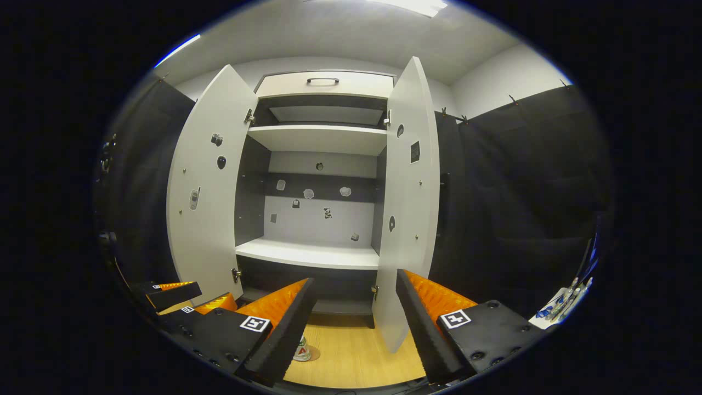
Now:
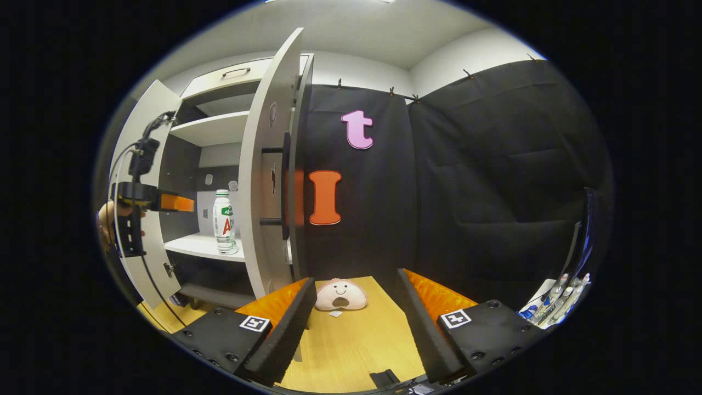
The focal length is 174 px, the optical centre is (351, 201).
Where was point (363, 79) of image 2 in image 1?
hidden
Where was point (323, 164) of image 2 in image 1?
hidden
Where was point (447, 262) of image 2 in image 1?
[485, 273]
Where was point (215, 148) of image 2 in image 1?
[287, 154]
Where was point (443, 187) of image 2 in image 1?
[488, 206]
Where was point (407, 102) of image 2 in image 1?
[456, 122]
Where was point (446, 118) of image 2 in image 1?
[492, 141]
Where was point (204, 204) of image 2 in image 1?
[273, 209]
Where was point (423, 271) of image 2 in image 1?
[463, 281]
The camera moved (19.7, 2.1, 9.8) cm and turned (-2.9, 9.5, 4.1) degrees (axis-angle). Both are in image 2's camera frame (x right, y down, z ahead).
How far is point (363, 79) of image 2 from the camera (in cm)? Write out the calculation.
In image 1: hidden, so can't triangulate
Depth ≈ 137.8 cm
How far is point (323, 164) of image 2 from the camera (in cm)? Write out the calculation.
In image 1: hidden, so can't triangulate
Depth ≈ 92.3 cm
